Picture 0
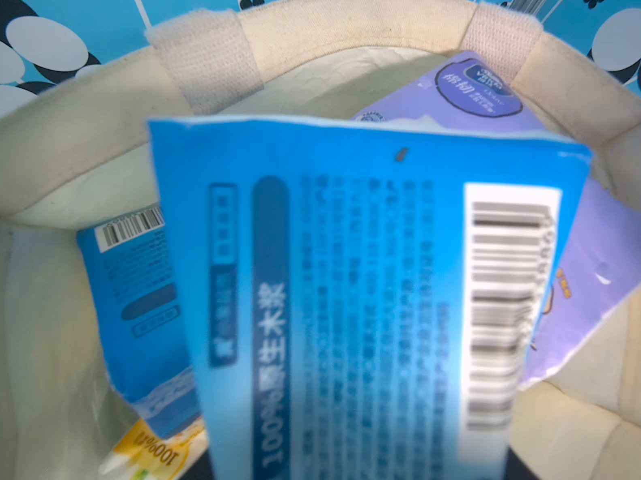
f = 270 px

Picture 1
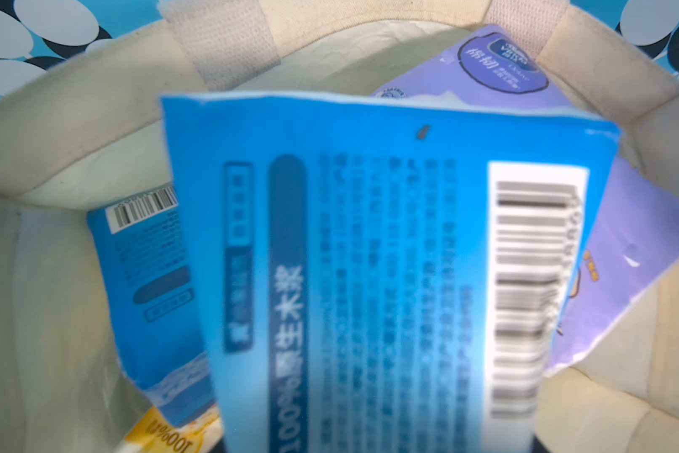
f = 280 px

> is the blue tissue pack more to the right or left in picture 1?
left
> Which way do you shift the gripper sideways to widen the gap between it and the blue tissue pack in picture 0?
right
